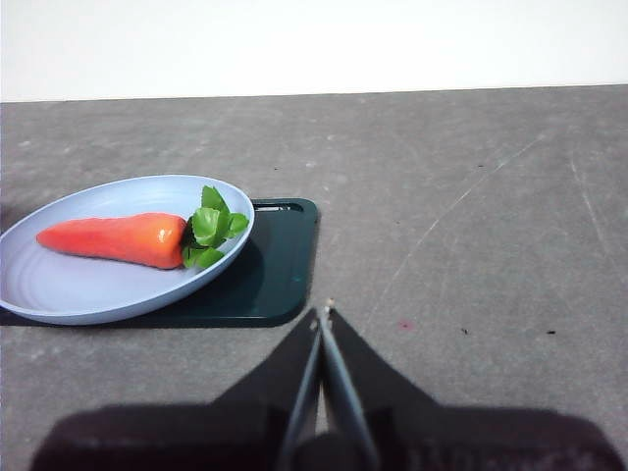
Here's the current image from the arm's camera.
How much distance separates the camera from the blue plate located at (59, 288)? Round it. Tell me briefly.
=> The distance between the lens and the blue plate located at (59, 288) is 33 centimeters.
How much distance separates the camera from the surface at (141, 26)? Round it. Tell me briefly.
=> The distance between the lens and the surface at (141, 26) is 71 centimeters.
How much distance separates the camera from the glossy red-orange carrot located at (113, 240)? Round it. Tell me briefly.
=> The distance between the lens and the glossy red-orange carrot located at (113, 240) is 33 centimeters.
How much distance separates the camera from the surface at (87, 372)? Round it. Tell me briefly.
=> The distance between the lens and the surface at (87, 372) is 28 centimeters.
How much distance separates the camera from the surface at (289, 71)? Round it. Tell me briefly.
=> The distance between the lens and the surface at (289, 71) is 73 centimeters.
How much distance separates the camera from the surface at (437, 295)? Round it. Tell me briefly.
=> The distance between the lens and the surface at (437, 295) is 32 centimeters.
